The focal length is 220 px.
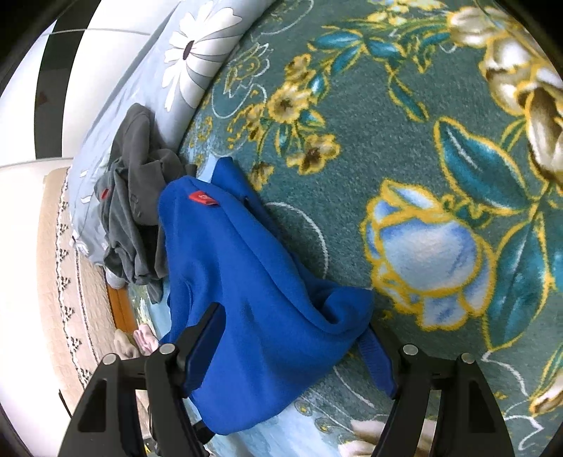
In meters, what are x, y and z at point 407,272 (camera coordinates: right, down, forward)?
(0.069, 0.015, 0.106)

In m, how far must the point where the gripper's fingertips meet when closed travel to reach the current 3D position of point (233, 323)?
0.052

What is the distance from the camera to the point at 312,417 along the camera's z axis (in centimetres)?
16.1

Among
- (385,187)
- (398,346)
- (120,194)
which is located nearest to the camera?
(398,346)

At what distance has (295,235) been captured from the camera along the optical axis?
161 mm

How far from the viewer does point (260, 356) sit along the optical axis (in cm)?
14.1

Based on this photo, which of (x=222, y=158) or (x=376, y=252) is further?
(x=222, y=158)

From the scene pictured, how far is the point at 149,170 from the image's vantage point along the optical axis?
0.229m

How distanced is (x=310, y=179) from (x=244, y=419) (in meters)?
0.236

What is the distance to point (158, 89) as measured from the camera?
26.9 cm

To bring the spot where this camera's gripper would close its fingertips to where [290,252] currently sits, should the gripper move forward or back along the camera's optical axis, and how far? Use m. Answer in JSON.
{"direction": "forward", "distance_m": 0.034}

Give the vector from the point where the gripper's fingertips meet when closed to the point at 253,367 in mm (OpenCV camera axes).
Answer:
(-25, 56, 16)

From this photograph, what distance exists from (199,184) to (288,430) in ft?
0.937

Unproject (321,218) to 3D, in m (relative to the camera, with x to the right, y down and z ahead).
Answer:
(0.025, -0.019, 0.144)

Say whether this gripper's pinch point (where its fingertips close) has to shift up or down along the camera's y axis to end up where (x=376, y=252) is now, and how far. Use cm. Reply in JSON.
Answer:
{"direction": "up", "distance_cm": 3.3}

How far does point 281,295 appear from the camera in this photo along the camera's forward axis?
12.2 centimetres

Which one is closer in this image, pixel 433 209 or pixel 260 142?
pixel 433 209

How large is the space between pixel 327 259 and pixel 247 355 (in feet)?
0.309

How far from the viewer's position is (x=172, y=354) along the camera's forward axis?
0.228 feet

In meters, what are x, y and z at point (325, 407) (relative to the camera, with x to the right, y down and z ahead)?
(0.036, 0.144, 0.151)

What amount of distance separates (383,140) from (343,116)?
0.033m

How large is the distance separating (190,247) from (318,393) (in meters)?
0.178

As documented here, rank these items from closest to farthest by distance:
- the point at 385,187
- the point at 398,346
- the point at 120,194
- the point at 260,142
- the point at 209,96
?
1. the point at 398,346
2. the point at 385,187
3. the point at 260,142
4. the point at 209,96
5. the point at 120,194

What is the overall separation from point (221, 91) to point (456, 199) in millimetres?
276

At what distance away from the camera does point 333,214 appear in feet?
0.451

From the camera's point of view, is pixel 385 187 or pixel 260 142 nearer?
pixel 385 187

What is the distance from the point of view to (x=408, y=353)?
0.068 metres
